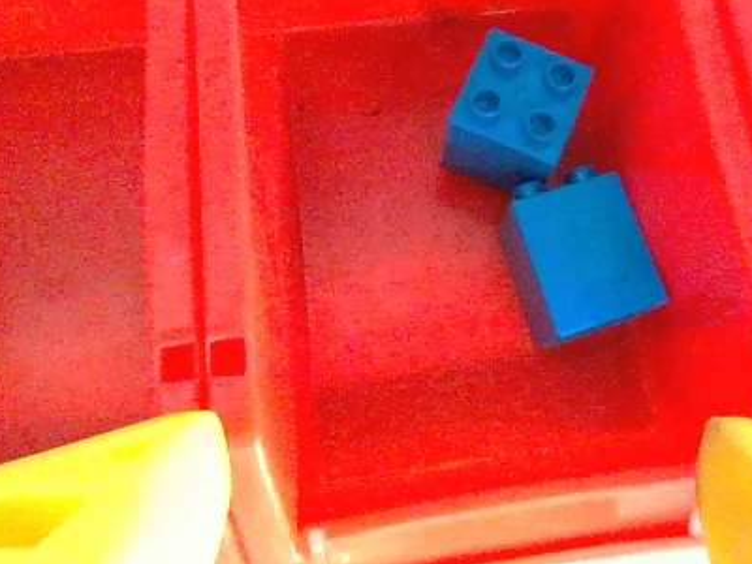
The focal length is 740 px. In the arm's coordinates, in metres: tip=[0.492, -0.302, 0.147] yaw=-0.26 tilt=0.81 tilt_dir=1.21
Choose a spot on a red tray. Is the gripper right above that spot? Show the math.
Red tray: pixel (207, 104)
Spot straight below the gripper: (417, 454)
Gap right in the image ≈ -0.050 m
Gap up in the image ≈ 0.070 m
Image right, in the arm's axes = (cos(yaw), sin(yaw)) = (cos(-0.26), sin(-0.26)) = (0.966, -0.257)
Image up, in the arm's axes = (-sin(yaw), cos(yaw)) = (0.257, 0.966)
Move = gap right · image right + gap up · image up = -0.050 · (0.966, -0.257) + 0.070 · (0.257, 0.966) = (-0.030, 0.080) m
Goal = tip + move = (0.492, -0.302) + (-0.030, 0.080) = (0.462, -0.222) m
Distance to move = √((-0.030)² + 0.080²) = 0.085 m
Lined up (within 0.02 m)? 0.085 ≥ 0.02, so no
